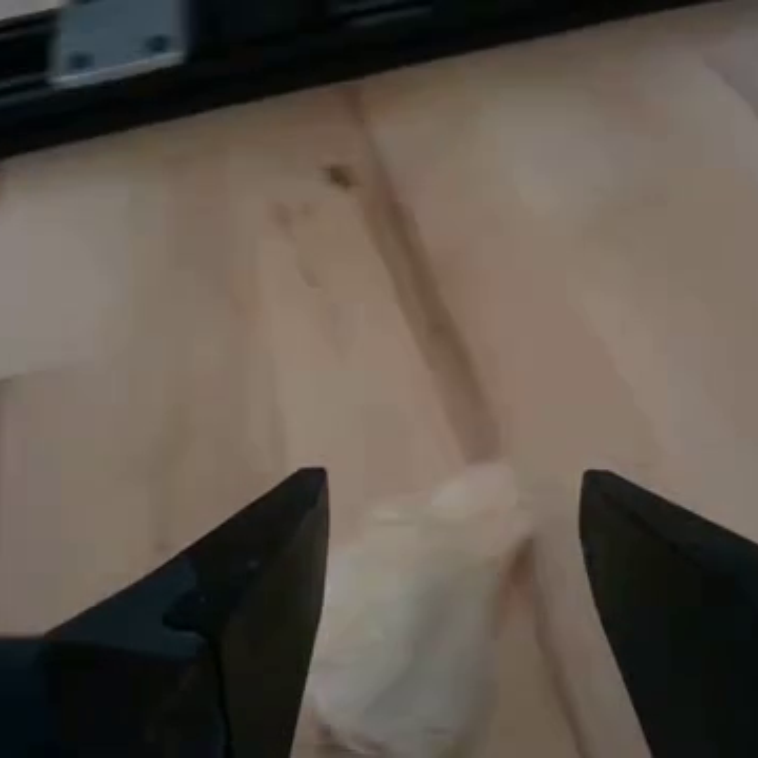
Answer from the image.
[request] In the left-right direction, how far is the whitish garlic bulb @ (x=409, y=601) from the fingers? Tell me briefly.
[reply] Just about 9 millimeters left.
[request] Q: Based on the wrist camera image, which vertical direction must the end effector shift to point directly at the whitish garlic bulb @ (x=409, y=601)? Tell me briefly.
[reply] Needs to go down.
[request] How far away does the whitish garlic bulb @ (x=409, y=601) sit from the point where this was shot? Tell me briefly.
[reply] 154 millimeters.
